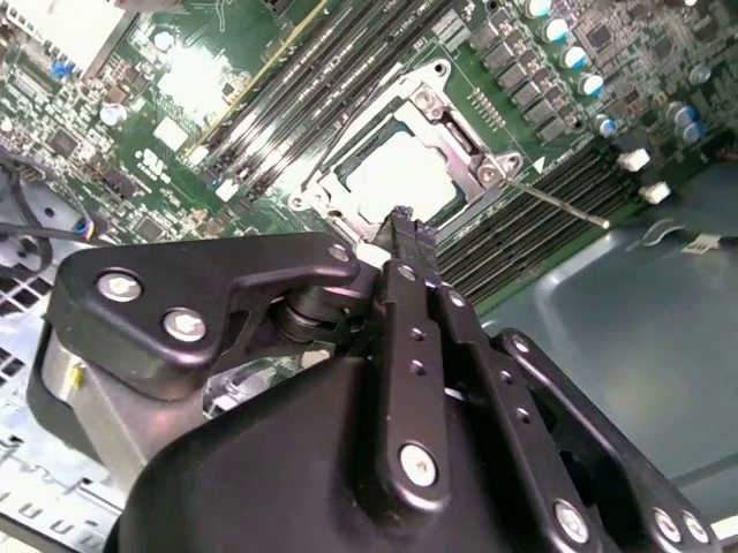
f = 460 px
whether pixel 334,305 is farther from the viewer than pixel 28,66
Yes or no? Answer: no
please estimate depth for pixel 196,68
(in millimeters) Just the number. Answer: 209
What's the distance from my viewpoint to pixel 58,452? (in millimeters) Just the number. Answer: 224
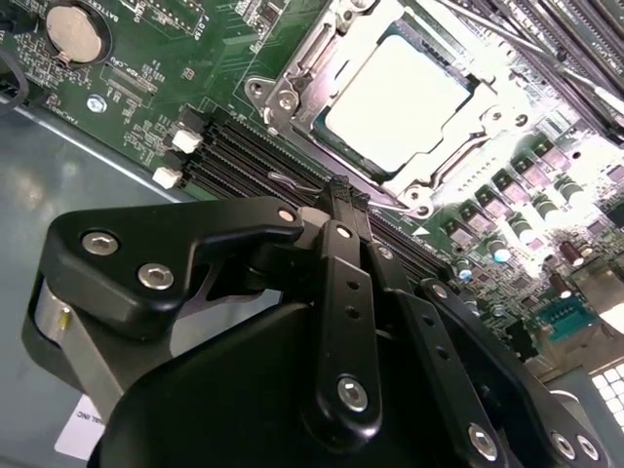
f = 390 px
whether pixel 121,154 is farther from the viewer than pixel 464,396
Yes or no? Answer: yes
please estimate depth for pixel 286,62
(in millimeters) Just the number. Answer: 151
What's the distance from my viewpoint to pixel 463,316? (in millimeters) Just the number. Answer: 109
